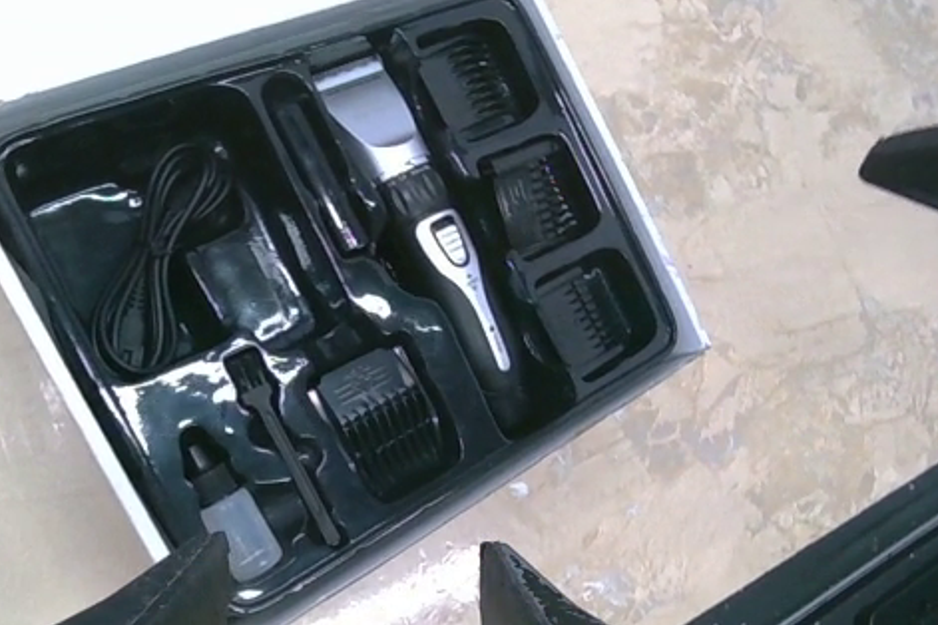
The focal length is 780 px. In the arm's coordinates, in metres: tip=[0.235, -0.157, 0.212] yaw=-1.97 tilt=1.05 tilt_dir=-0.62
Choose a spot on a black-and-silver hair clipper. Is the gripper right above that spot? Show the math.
Black-and-silver hair clipper: at (371, 114)
Going straight down, the gripper lands at: (204, 552)
Error right in the picture ≈ 0.057 m
Error up in the picture ≈ 0.191 m
Picture right, in the arm's axes = (cos(yaw), sin(yaw)) = (cos(-1.97), sin(-1.97)) = (-0.389, -0.921)
Picture up, in the arm's axes = (-sin(yaw), cos(yaw)) = (0.921, -0.389)
Move = error right * picture right + error up * picture up = 0.057 * (-0.389, -0.921) + 0.191 * (0.921, -0.389) = (0.154, -0.127) m
New position = tip + move = (0.235, -0.157) + (0.154, -0.127) = (0.389, -0.284) m
Length of the move = sqrt(0.154^2 + (-0.127)^2) = 0.200 m
Lined up (within 0.02 m)? 0.200 >= 0.02, so no
